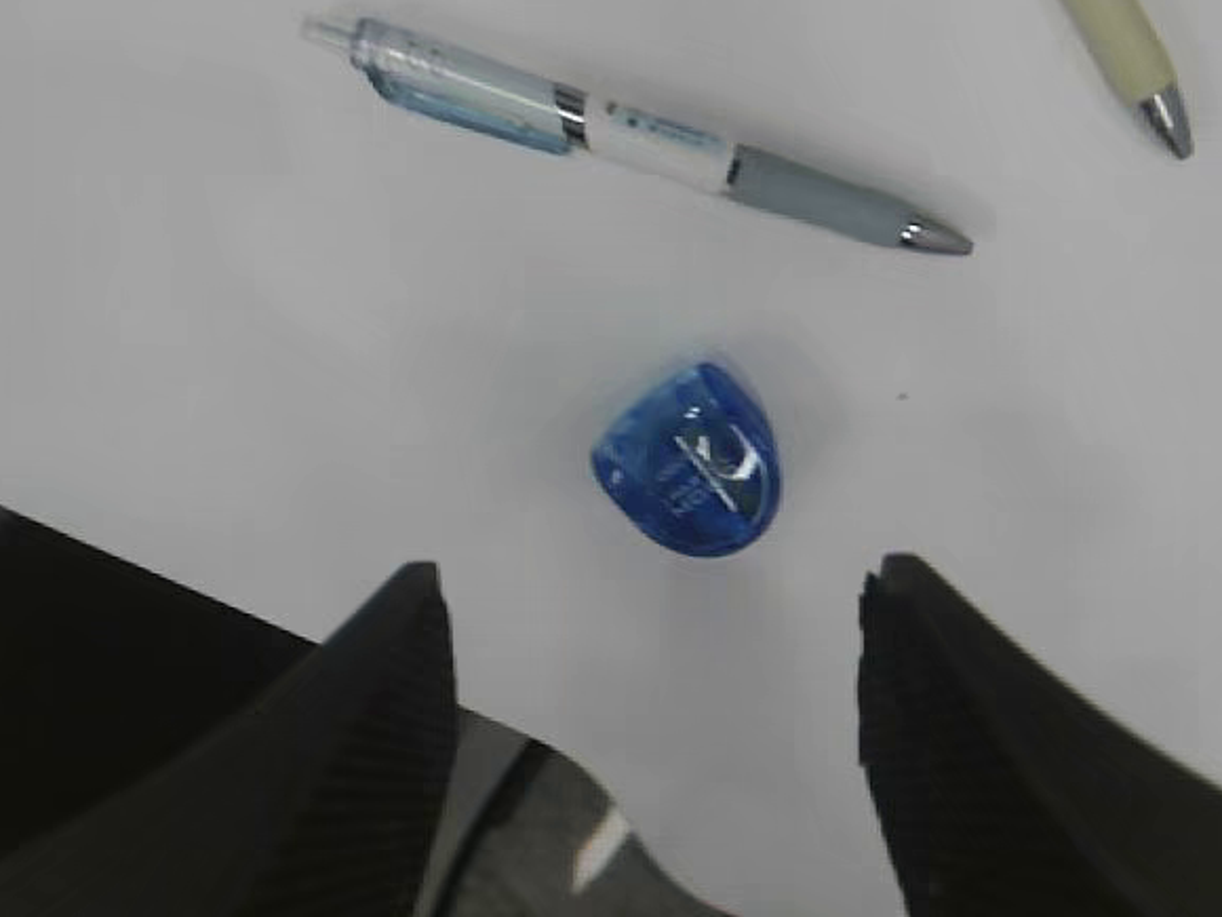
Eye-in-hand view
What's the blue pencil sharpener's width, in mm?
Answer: About 38 millimetres
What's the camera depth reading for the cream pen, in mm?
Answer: About 207 millimetres
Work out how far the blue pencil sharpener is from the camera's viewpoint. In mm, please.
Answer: About 230 millimetres
